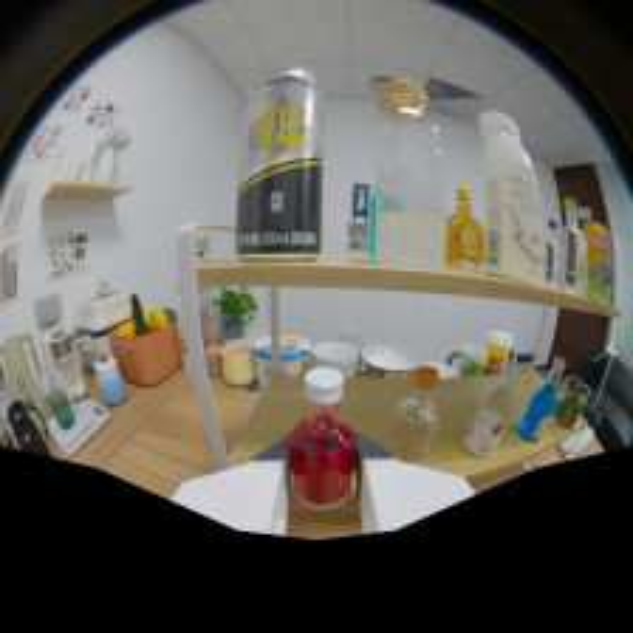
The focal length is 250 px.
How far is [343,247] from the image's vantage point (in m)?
1.87

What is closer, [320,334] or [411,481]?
[411,481]

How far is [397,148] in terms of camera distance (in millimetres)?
118

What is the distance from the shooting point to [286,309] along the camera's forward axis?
2038mm

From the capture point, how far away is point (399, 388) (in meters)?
0.32

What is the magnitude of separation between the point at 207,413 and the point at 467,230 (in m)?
0.30

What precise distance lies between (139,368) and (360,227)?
1753 millimetres

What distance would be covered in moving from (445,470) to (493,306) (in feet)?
7.58

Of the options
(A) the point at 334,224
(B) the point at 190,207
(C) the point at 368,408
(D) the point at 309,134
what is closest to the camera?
(D) the point at 309,134

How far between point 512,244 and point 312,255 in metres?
0.14

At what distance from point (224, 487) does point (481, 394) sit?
348 millimetres

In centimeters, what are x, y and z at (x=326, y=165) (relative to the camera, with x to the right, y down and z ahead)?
(7.8, -123.1, 171.2)

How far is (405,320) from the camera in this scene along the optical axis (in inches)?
78.09

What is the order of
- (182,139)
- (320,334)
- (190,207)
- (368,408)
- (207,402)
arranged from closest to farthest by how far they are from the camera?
(207,402) → (368,408) → (182,139) → (190,207) → (320,334)

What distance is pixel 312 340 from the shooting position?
2.09 metres

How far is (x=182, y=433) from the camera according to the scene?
1.313 feet

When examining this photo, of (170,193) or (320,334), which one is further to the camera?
(320,334)

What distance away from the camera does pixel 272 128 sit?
0.361 feet

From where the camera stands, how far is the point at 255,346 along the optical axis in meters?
0.59

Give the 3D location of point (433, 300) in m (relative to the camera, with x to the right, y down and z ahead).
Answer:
(0.988, -0.146, 1.920)

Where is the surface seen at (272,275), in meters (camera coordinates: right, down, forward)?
(-0.022, -0.022, 0.123)

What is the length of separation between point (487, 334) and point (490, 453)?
2309 millimetres
